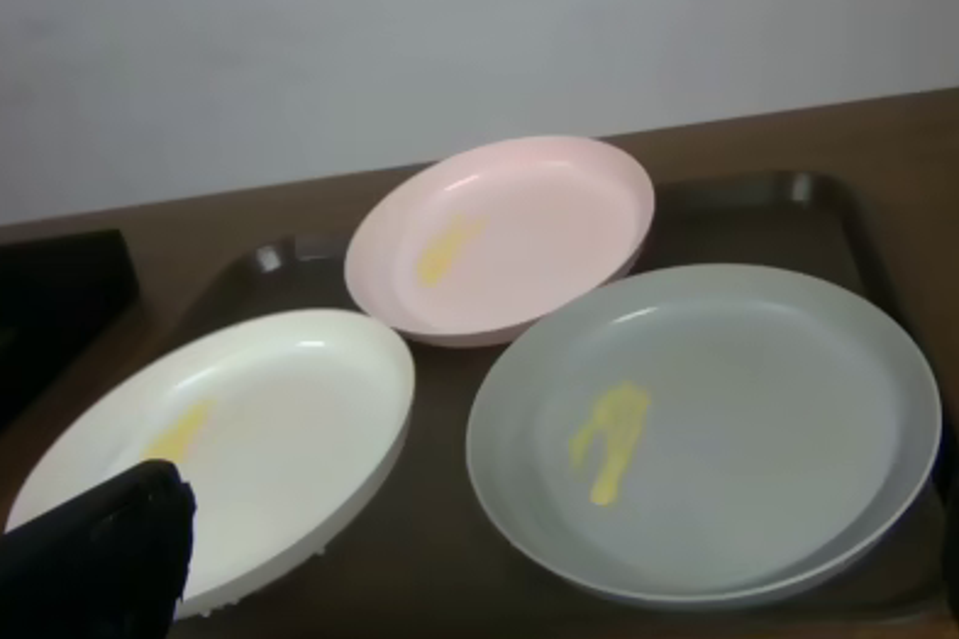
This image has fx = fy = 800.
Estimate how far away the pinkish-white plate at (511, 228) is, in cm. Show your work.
Physical size: about 18.5 cm
Edges: (367, 312), (631, 159)
Apparent size = sqrt((631 - 367)^2 + (312 - 159)^2) = 305 px
Depth = focal length * physical size / apparent size = 800 * 18.5 / 305 = 48.5 cm
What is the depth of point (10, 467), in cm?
41.6
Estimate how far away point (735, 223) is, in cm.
47.1
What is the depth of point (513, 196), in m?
0.530
